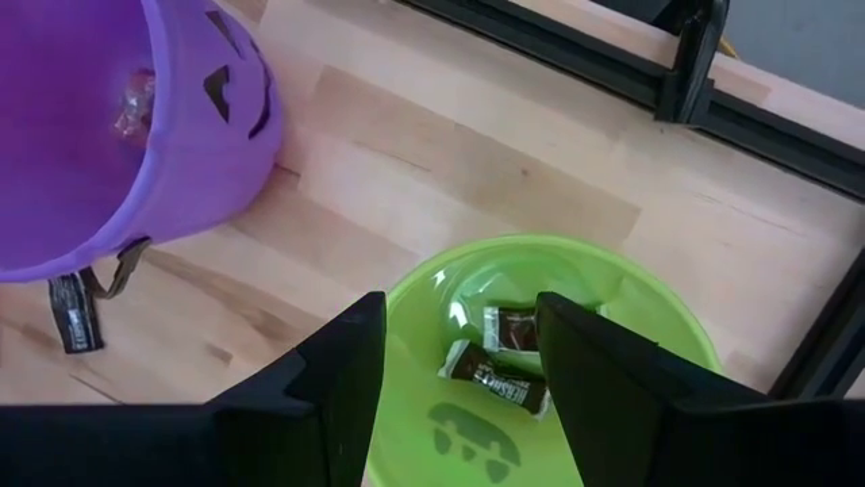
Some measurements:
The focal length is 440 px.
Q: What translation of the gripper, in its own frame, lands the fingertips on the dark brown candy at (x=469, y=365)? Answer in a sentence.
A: It's 1.4cm right, 11.3cm down and 13.4cm forward.
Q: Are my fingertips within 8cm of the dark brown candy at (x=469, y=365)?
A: no
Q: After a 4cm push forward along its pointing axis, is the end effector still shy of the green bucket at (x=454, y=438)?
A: yes
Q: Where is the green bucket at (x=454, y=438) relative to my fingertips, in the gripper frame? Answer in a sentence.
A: You'd move 0.3cm right, 13.7cm down and 9.8cm forward.
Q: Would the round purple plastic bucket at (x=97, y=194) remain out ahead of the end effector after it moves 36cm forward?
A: no
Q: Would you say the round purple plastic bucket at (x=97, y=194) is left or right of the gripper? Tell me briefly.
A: Left for the round purple plastic bucket at (x=97, y=194).
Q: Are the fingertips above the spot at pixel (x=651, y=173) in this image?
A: No.
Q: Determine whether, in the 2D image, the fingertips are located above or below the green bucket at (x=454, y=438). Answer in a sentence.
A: The fingertips appear above the green bucket at (x=454, y=438) in the 2D image.
